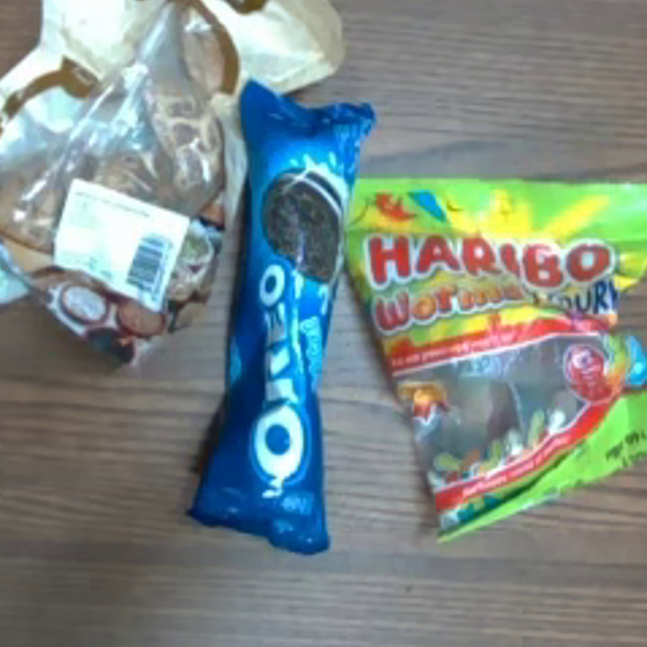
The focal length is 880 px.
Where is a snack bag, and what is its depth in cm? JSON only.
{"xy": [494, 263], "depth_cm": 38.9}
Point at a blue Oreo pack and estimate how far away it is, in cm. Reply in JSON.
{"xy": [258, 496], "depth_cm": 36.0}
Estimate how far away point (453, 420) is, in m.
0.397
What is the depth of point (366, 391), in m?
0.403
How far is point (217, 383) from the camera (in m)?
0.399
